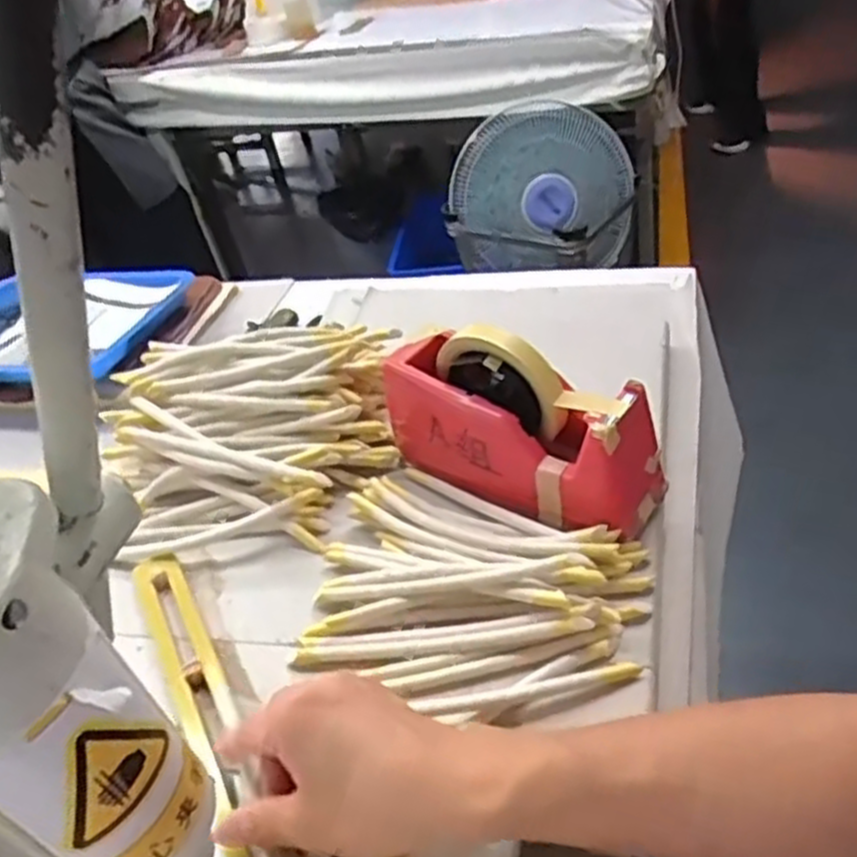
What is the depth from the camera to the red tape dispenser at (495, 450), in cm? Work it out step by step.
Edge pixels: (383, 377), (666, 481)
True size across the view ≈ 21.3 cm
Size in pixels = √((666 - 383)² + (481 - 377)²) = 302 px
Focal length ≈ 800 px
Depth = focal length · true size / size in pixels = 800 · 21.3 / 302 = 56.4 cm
